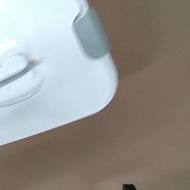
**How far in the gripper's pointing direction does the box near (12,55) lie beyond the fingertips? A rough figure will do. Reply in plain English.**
Only counting the approach direction, the box near (12,55) is forward of the fingertip plane by 8 inches.

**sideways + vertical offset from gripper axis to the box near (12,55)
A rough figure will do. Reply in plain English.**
To point right at the box near (12,55), I need to shift 3 inches left and 5 inches up.

